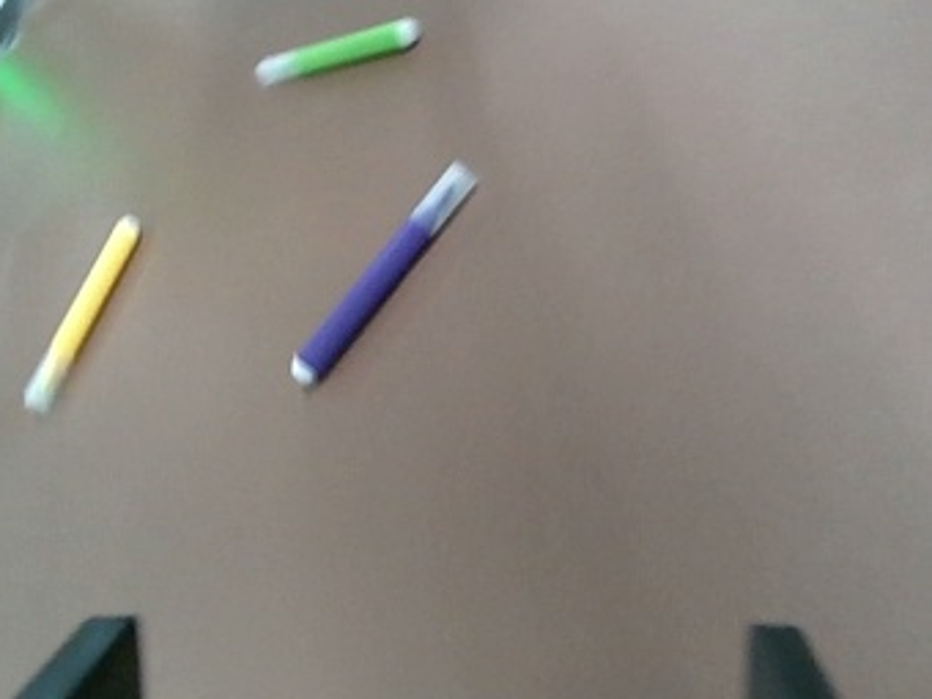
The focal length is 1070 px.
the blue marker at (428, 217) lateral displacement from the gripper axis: Left 3.4 cm
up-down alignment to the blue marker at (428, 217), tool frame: Up 4.0 cm
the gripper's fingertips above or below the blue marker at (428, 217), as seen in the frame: Below
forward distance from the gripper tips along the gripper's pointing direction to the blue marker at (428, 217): 37.8 cm
